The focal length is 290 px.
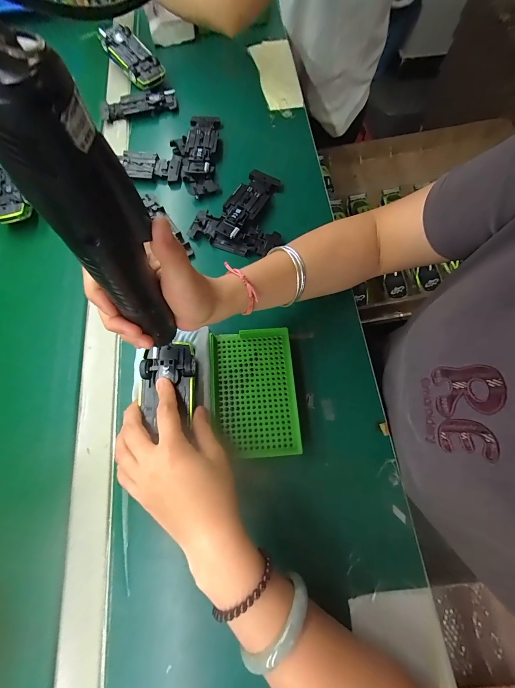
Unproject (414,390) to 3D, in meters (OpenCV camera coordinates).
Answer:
(0.141, 0.042, 0.261)

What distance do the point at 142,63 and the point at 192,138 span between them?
19.4cm

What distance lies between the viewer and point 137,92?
1.629 feet

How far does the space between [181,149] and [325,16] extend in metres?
0.414

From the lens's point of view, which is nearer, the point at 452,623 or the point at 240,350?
the point at 240,350

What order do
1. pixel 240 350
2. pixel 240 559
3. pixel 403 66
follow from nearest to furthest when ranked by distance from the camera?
pixel 240 559 < pixel 240 350 < pixel 403 66

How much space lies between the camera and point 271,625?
0.199 metres

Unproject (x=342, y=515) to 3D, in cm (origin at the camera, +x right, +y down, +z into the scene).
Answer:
(9.0, 18.0, 30.6)

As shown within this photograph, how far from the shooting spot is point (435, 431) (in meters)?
0.224

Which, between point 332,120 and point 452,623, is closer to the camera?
point 452,623

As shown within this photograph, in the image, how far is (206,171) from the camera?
43.1 cm

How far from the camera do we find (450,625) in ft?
1.488

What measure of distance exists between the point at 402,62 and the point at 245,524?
1958mm

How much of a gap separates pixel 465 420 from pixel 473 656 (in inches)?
19.22

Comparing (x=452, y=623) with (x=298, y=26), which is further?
(x=298, y=26)

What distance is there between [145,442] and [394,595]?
0.270 meters

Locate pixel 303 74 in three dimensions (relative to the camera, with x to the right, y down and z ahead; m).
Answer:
(0.100, -0.590, 0.635)

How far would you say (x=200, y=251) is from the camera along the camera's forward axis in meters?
0.418

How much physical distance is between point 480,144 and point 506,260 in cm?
80.1

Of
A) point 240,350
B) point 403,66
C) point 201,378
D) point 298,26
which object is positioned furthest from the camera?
point 403,66

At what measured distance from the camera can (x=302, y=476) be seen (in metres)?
0.320

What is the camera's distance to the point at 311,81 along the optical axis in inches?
24.96

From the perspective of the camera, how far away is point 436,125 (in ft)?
4.806
